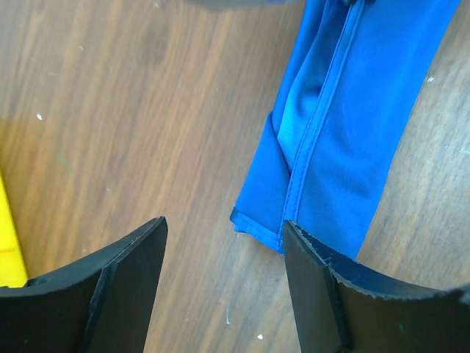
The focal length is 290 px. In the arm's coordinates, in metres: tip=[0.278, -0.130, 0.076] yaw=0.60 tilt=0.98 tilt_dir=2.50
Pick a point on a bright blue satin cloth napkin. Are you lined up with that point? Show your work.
Bright blue satin cloth napkin: at (361, 58)
Where the gripper would land if it went straight down: (247, 221)
Gap right in the image ≈ 0.067 m
Gap up in the image ≈ 0.101 m
Image right, in the arm's axes = (cos(yaw), sin(yaw)) = (cos(0.60), sin(0.60)) = (0.825, 0.565)
Image up, in the arm's axes = (-sin(yaw), cos(yaw)) = (-0.565, 0.825)
Move = gap right × image right + gap up × image up = 0.067 × (0.825, 0.565) + 0.101 × (-0.565, 0.825) = (-0.002, 0.121) m
Goal = tip + move = (0.278, -0.130) + (-0.002, 0.121) = (0.276, -0.009) m
Distance to move = √((-0.002)² + 0.121²) = 0.121 m
Lined up (within 0.02 m)? 0.121 ≥ 0.02, so no
